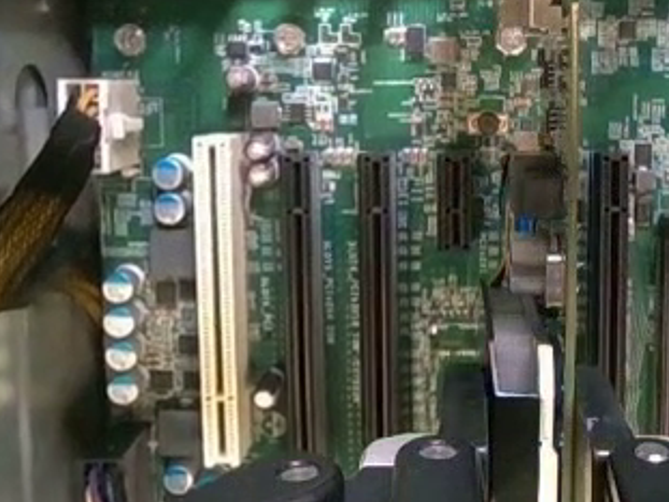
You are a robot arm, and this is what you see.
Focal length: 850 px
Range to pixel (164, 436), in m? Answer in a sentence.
From the viewpoint of this photo, pixel (164, 436) is 0.242 m away.
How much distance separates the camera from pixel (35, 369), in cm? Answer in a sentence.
Measured from the camera, pixel (35, 369) is 22.4 cm away.
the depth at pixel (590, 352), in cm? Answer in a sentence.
Pixel (590, 352) lies at roughly 22.7 cm from the camera.
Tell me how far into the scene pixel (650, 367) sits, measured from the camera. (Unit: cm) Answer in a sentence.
Relative to the camera, pixel (650, 367) sits at a depth of 22.6 cm.
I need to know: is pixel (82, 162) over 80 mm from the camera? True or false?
true
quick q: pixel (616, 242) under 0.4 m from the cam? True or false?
true
